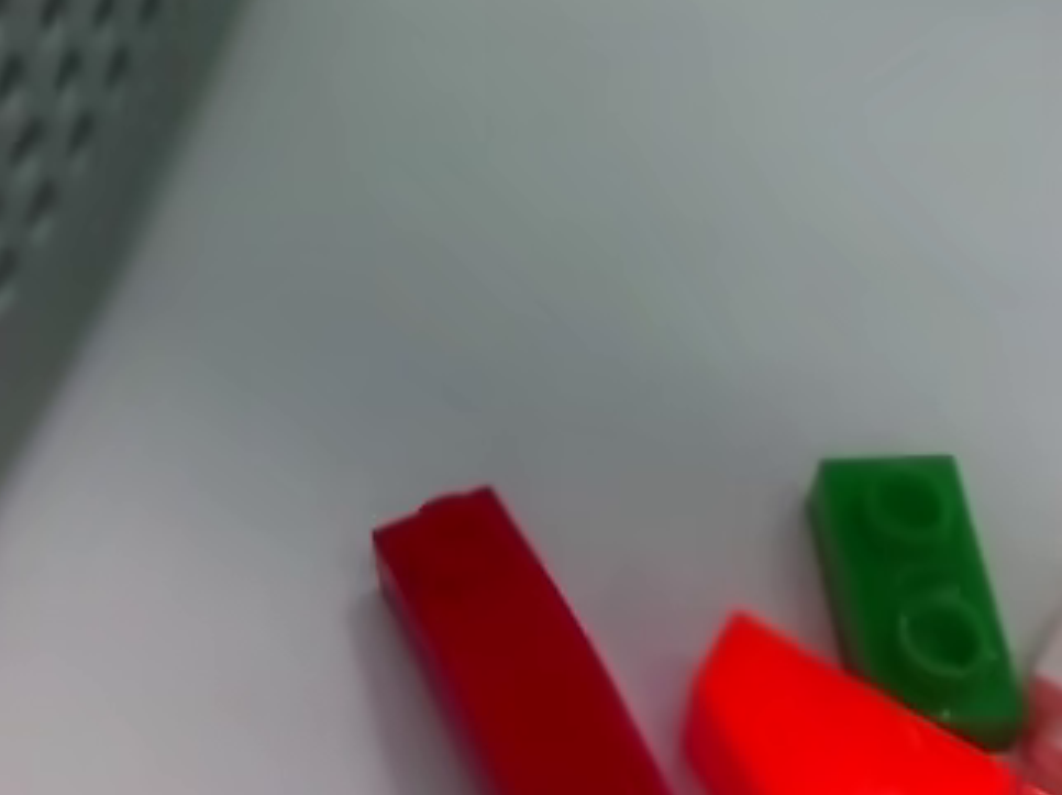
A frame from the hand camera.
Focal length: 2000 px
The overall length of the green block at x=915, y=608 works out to 3 cm.
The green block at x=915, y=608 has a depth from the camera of 21 cm.
